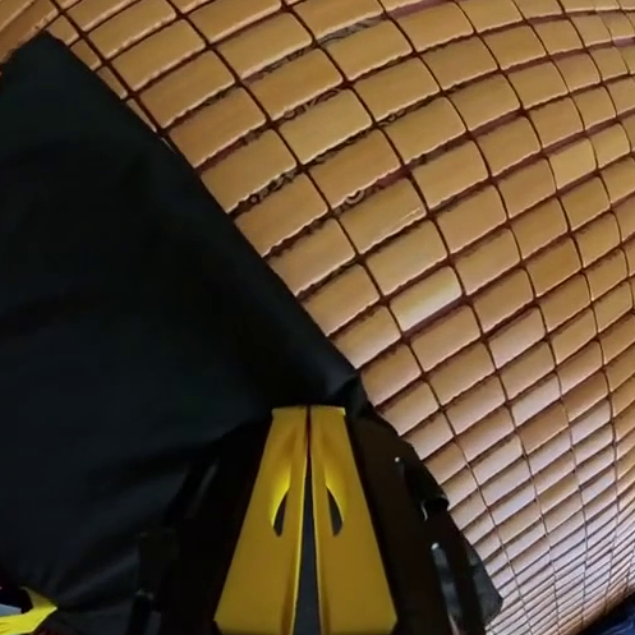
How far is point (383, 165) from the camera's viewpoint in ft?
0.536

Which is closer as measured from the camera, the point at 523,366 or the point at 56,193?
the point at 56,193

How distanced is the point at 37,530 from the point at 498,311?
0.320 meters

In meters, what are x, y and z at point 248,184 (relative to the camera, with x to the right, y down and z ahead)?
(-0.030, -0.061, 0.157)

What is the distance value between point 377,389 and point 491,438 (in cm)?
9.1

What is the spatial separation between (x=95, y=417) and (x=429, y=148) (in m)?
0.212

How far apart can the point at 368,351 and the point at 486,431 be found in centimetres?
9.9

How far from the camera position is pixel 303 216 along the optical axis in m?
0.164

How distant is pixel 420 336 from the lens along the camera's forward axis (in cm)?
18.6

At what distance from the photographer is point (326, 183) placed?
162 mm

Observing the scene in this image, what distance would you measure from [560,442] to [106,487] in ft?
0.999

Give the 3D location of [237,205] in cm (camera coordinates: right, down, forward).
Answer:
(-3.5, -5.2, 15.8)

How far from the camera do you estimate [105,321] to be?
14.7 cm

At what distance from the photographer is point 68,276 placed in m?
0.140

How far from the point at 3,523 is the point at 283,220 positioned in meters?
0.263

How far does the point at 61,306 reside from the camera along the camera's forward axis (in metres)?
0.142

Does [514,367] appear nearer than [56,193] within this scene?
No

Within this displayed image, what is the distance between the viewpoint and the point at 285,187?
0.525 ft

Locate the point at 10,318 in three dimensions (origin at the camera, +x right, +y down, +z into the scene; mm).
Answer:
(-149, -9, 138)

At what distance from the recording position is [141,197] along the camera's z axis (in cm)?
13.9
